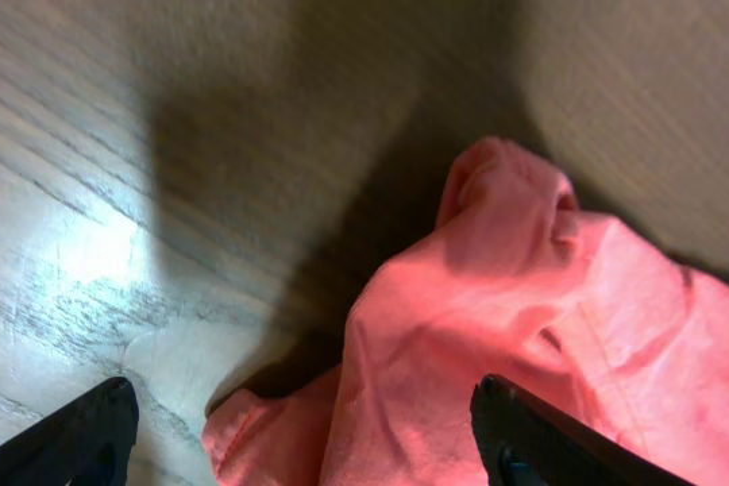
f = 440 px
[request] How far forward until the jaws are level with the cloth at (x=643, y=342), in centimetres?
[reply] 7.4
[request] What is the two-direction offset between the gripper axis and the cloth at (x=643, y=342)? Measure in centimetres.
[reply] right 14.1 and down 4.4
